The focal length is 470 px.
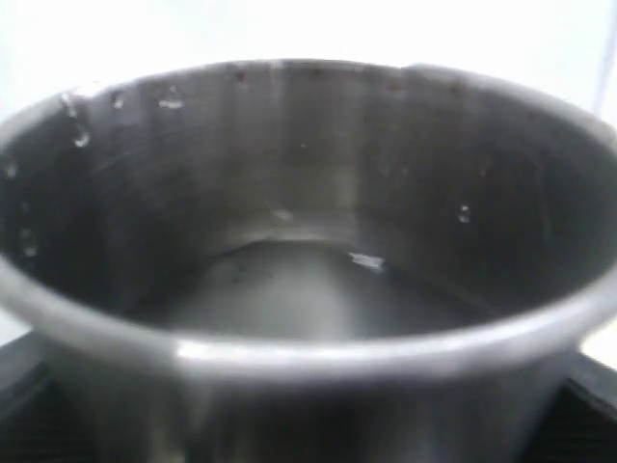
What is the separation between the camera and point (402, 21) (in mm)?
495

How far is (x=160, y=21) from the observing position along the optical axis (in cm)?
43.2

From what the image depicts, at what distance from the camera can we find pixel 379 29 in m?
0.491

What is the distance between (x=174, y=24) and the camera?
436 mm

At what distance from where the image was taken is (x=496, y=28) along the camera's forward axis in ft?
1.755

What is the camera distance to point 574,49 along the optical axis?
61.1 centimetres

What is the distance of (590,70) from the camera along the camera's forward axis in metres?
0.641

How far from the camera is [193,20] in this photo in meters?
0.439
